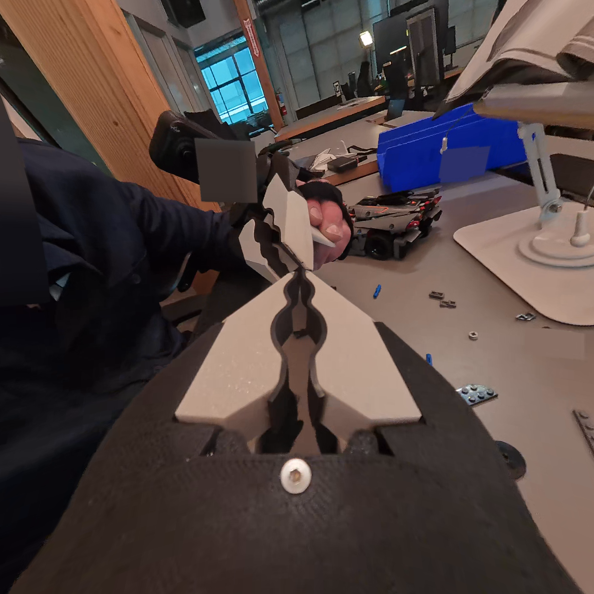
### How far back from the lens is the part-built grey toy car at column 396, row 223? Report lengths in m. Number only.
0.372

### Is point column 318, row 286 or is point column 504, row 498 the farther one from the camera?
point column 318, row 286

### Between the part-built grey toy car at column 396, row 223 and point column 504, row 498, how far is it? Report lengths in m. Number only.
0.368

